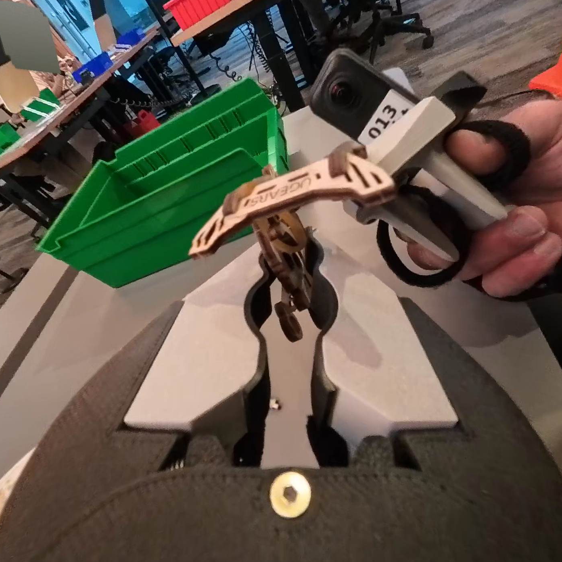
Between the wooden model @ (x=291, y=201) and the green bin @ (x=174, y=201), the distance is 28.2 cm.
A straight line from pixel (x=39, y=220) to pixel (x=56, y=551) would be 188.5 cm long.
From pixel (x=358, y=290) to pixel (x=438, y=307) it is 15.9 cm.
